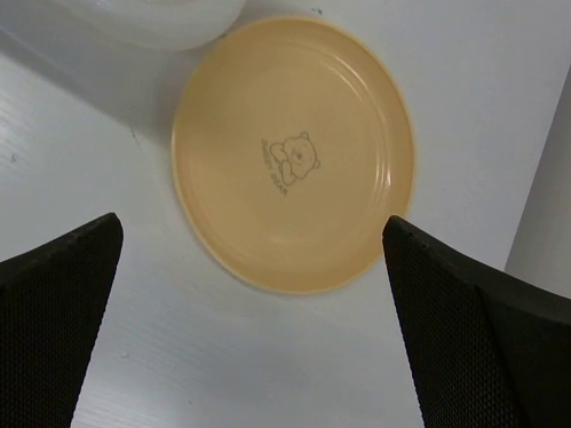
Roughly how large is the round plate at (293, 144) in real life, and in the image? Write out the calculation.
Actual size: about 19.9 cm
Edges: (292, 17), (292, 292)
Size in the image = 292 - 17 = 275 px
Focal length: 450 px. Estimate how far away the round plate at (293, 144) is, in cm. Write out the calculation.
Distance from the camera = focal length * actual size / size in the image = 450 * 19.9 / 275 = 32.6 cm
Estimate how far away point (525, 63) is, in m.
0.466
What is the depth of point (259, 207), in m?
0.325
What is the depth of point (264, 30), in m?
0.322
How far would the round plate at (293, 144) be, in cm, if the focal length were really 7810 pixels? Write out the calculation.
Distance from the camera = focal length * actual size / size in the image = 7810 * 19.9 / 275 = 565.2 cm
